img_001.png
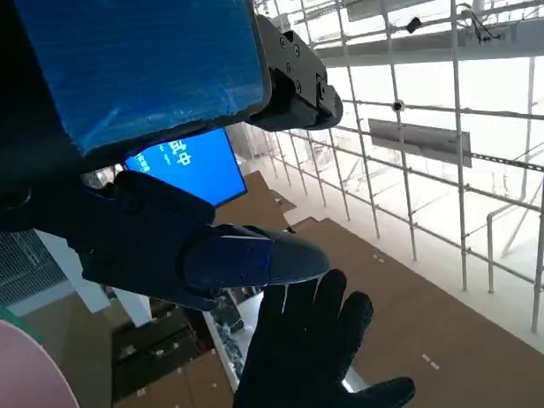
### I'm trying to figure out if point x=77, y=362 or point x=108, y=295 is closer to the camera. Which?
point x=108, y=295

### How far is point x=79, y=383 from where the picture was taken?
approximately 6.7 ft

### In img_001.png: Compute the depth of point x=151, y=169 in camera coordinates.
approximately 3.5 ft

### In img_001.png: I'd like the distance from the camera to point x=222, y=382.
approximately 7.6 ft

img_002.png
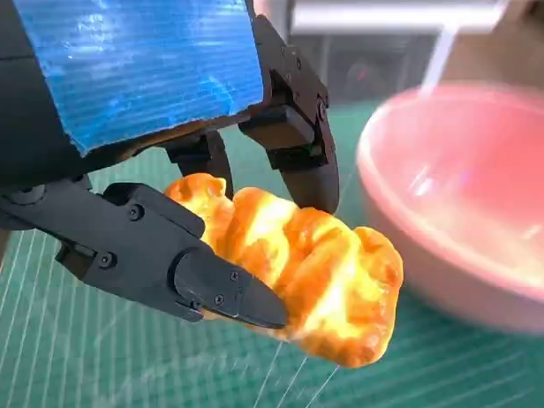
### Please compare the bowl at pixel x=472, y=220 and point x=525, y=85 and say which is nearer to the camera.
the bowl at pixel x=472, y=220

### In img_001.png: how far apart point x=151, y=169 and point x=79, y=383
approximately 5.6 ft

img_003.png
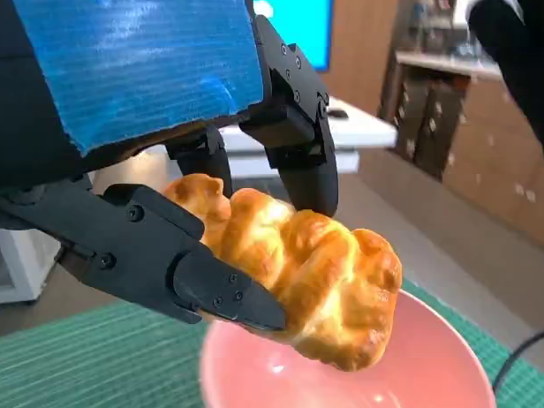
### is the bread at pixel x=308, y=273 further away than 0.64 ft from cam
no

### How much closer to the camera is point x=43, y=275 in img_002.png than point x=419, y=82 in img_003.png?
8.3 ft

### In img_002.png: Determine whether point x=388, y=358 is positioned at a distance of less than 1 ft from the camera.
yes

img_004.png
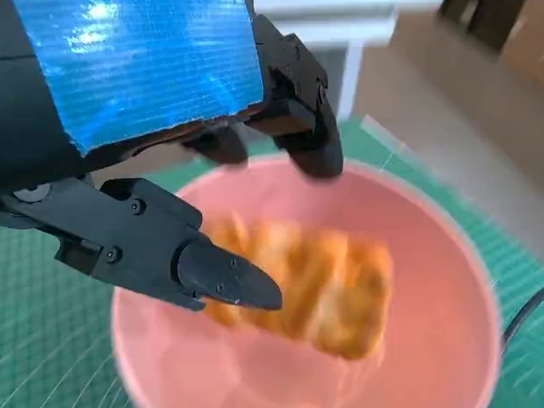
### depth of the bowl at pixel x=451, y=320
approximately 0.6 ft

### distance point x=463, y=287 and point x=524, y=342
approximately 0.4 ft

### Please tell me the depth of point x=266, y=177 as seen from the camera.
approximately 0.8 ft

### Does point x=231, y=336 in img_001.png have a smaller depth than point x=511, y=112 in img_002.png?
no

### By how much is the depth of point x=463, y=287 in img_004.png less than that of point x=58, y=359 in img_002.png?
0.1 ft

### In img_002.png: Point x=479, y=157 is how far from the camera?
approximately 1.0 ft

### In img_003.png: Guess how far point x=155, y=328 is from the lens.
approximately 1.2 ft

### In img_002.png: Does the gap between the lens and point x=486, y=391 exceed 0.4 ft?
yes

